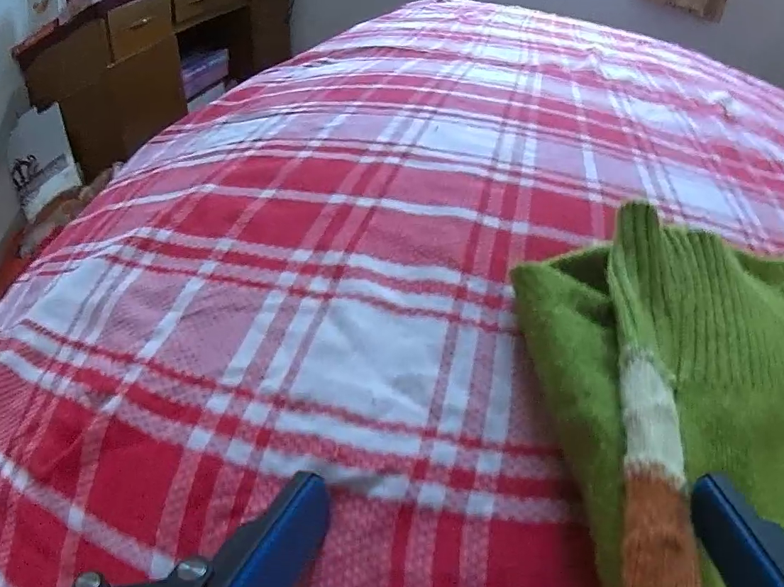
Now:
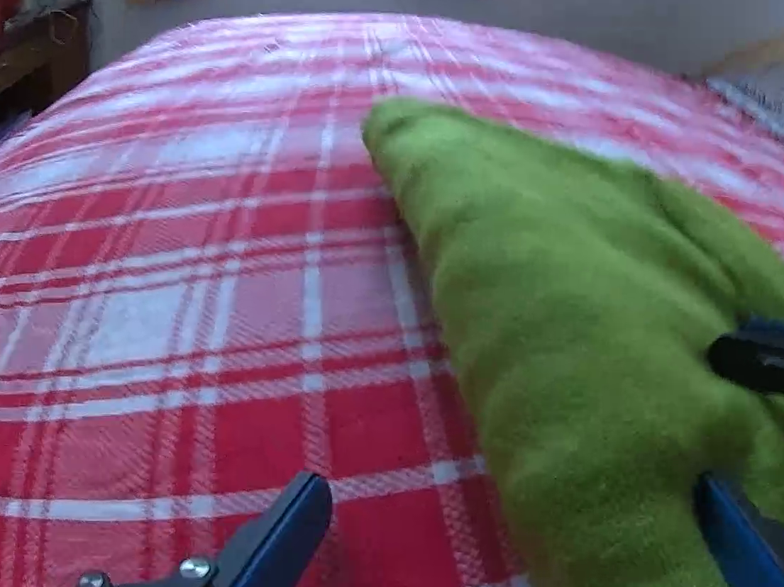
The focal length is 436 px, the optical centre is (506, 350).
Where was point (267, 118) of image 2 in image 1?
[712, 171]
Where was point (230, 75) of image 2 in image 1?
[597, 85]
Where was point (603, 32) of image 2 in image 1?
out of view
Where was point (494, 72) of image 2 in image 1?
out of view
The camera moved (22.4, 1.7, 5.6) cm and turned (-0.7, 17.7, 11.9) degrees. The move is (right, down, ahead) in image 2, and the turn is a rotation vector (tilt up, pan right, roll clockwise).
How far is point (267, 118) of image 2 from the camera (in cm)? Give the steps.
Same point in image 1: (712, 171)
Lens distortion: too large to triangulate
Depth by eye ≈ 27.0 cm
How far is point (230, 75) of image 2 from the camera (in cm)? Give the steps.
Same point in image 1: (597, 85)
Lens distortion: too large to triangulate
Depth by eye ≈ 34.3 cm
